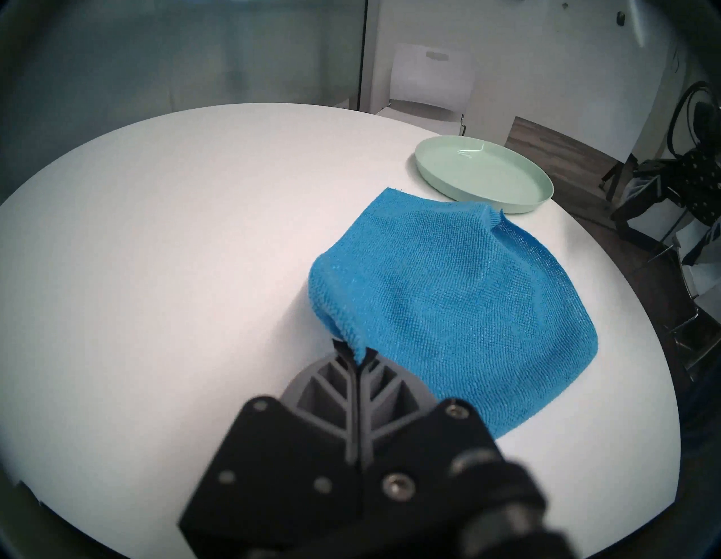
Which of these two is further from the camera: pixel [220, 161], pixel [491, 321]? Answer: Pixel [220, 161].
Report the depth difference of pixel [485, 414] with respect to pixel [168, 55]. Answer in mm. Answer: About -397 millimeters.
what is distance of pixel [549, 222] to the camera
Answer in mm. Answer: About 304 millimeters.
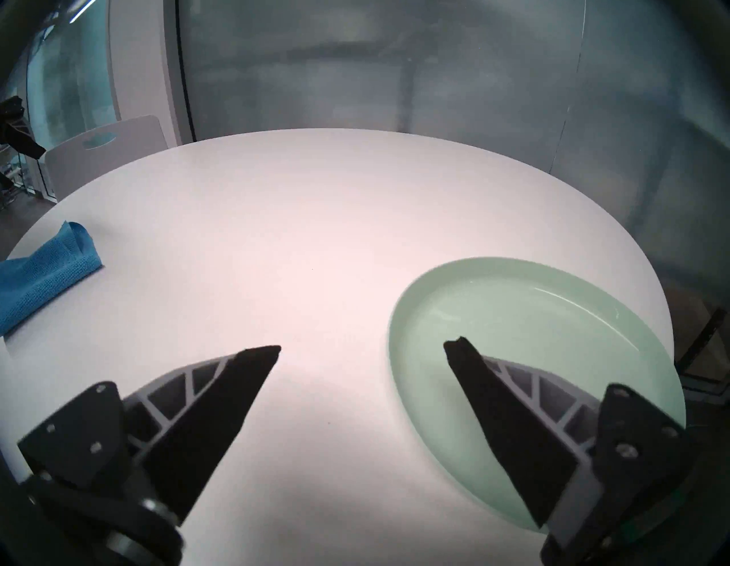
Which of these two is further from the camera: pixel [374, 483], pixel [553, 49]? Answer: Pixel [553, 49].
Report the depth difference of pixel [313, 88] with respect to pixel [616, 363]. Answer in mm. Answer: About 693 millimeters.
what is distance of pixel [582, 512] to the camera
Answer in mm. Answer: About 41 millimeters.
